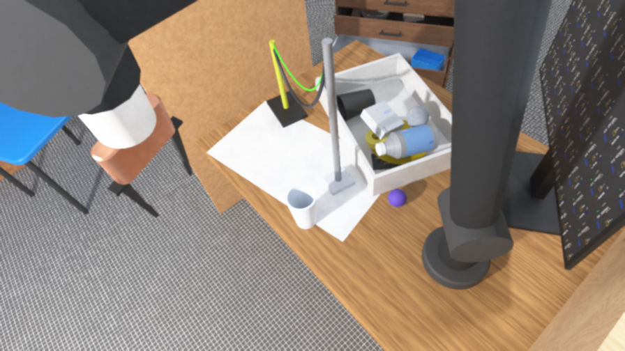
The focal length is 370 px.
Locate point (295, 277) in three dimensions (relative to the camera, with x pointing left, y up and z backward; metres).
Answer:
(0.074, -0.441, -1.605)

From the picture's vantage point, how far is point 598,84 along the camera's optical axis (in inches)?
23.41

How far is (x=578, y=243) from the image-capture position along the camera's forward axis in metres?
0.583

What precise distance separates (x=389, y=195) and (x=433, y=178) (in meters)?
0.135

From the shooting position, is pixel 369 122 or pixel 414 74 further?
pixel 414 74

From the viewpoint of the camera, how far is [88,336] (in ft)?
5.080

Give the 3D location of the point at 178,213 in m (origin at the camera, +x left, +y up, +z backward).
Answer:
(0.669, -0.190, -1.861)

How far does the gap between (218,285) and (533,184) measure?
1283mm

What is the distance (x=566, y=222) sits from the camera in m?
0.633

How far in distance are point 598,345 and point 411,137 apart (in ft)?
1.859

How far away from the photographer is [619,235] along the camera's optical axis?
2.573 ft

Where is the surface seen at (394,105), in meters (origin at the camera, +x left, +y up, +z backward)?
(-0.236, 0.202, -1.068)

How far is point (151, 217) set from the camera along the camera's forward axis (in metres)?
1.863

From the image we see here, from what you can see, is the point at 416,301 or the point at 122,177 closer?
the point at 122,177

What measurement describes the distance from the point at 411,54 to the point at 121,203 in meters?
1.724

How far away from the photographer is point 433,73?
5.809 ft

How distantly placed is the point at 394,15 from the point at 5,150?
1.970 metres

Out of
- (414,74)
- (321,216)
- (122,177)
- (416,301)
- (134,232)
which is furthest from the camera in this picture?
(134,232)

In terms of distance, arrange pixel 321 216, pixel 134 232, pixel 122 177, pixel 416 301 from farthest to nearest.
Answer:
pixel 134 232 → pixel 321 216 → pixel 416 301 → pixel 122 177

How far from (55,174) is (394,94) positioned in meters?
1.986

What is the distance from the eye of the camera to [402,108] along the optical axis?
1.057m

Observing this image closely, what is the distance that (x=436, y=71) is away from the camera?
1.759 metres
